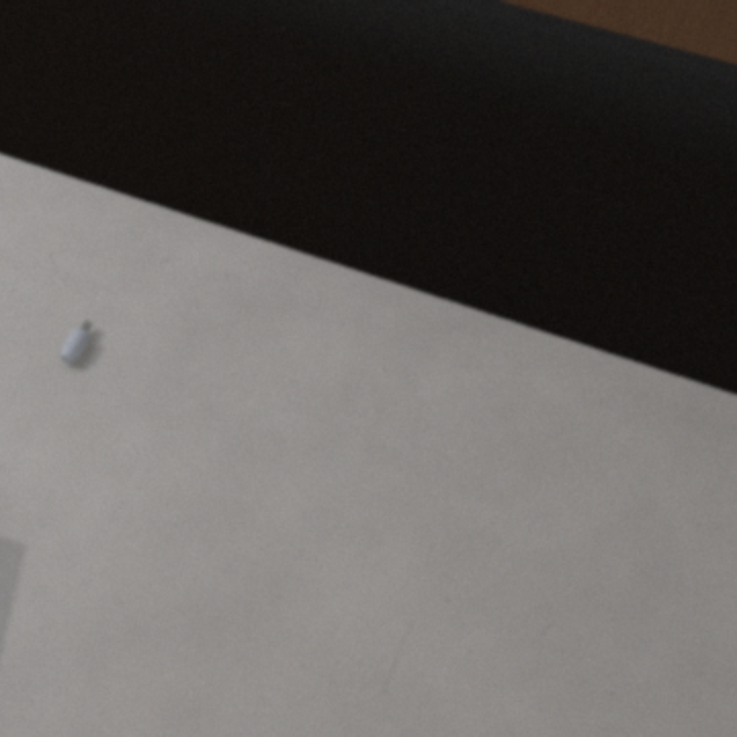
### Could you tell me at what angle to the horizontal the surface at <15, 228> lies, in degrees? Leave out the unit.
0

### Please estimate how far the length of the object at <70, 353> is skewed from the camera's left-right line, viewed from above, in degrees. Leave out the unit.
71

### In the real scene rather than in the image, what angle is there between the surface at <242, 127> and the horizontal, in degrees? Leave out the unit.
90

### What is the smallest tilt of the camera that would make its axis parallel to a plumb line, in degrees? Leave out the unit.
37

